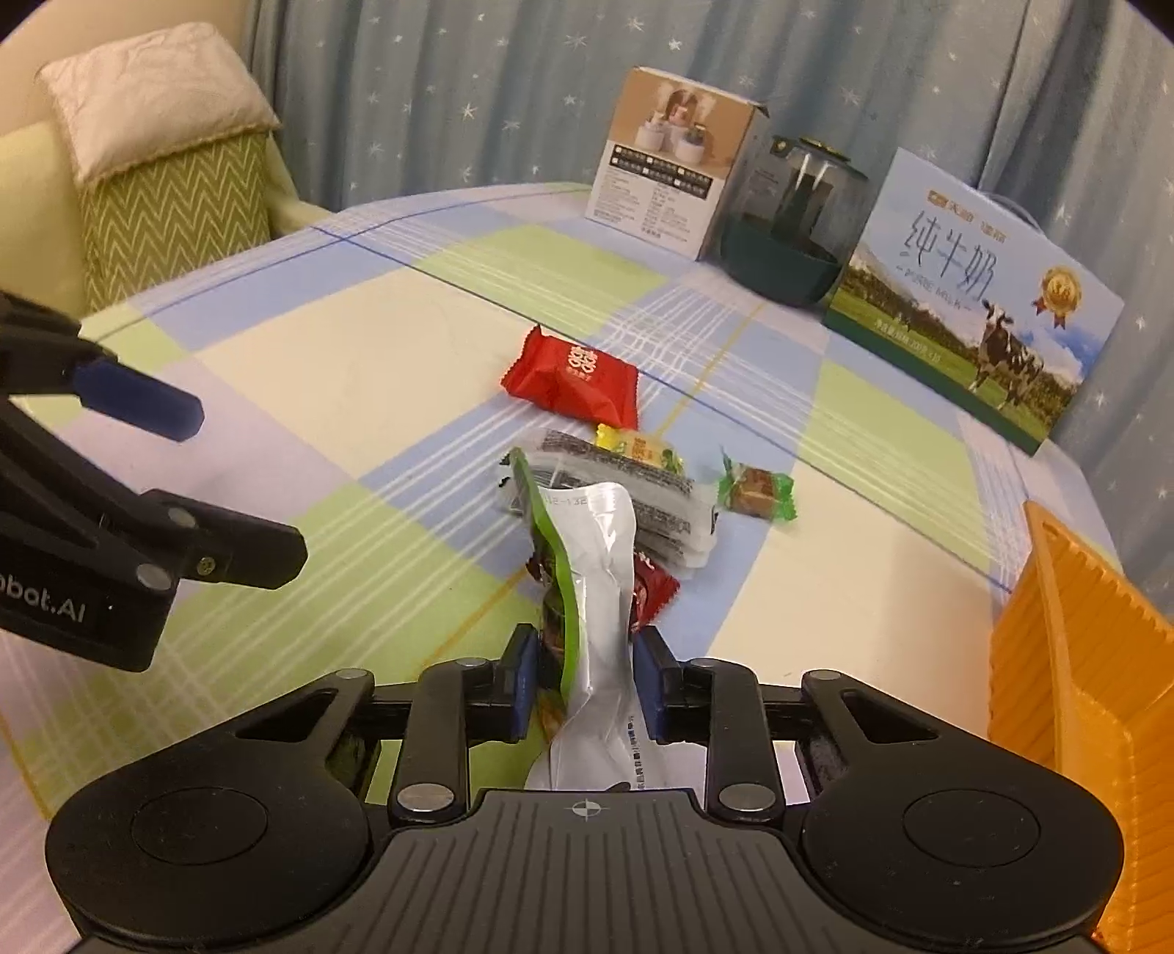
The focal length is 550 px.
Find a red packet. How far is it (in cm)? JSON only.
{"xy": [573, 379], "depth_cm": 25.6}
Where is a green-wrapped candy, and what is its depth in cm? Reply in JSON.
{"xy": [756, 490], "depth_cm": 24.5}
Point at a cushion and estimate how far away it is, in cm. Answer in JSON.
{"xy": [168, 183], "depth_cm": 62.6}
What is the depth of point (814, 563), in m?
0.239
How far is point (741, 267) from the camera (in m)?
0.492
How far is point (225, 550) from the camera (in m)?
0.111
